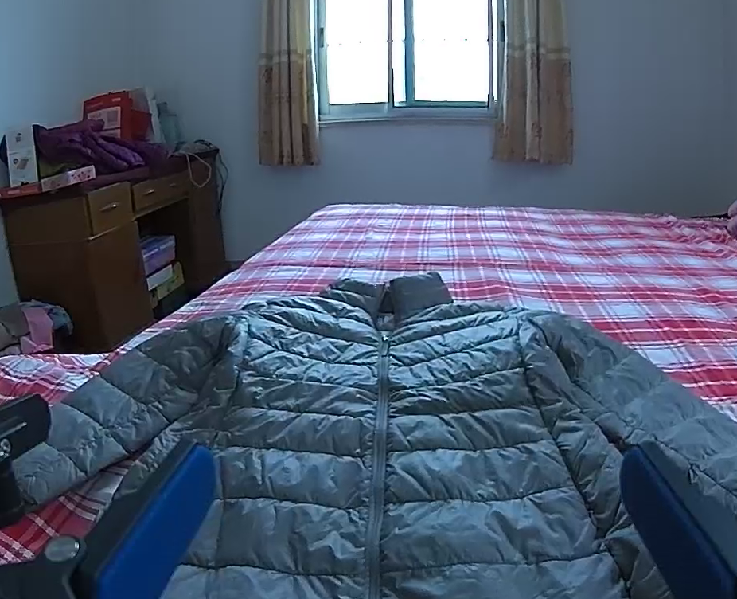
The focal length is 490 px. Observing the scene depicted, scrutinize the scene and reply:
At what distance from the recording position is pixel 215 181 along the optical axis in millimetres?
2565

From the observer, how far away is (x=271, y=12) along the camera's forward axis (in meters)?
2.213

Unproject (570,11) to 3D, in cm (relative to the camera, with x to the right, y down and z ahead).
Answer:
(98.6, -147.0, 200.6)

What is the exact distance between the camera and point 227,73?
2429 mm

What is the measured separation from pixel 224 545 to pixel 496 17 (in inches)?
100.50

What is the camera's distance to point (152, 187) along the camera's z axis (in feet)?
6.660

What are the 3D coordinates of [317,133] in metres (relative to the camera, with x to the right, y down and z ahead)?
(-0.276, -0.857, 2.425)

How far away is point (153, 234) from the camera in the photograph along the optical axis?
229.8 centimetres

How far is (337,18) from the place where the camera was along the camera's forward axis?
91.82 inches

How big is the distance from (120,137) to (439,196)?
1670 mm

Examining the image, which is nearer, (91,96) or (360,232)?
(360,232)

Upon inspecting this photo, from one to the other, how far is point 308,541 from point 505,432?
21.3 cm

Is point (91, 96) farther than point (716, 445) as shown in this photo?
Yes

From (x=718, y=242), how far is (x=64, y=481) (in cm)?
159.1

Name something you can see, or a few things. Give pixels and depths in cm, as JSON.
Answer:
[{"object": "jacket", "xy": [397, 448], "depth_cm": 44.2}]

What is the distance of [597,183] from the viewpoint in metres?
2.260

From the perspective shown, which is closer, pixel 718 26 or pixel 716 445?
pixel 716 445

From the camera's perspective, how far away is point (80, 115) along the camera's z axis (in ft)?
6.855
